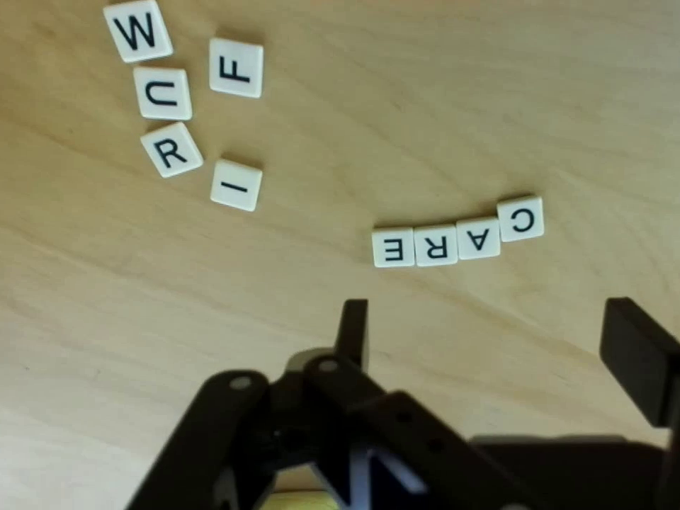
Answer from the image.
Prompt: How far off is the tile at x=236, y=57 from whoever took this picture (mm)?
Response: Approx. 191 mm.

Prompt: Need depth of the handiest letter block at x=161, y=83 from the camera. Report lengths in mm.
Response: Approx. 195 mm.

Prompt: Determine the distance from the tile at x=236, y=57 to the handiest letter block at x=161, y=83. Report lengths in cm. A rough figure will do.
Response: Approx. 3 cm.

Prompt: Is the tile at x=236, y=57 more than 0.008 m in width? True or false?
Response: True.

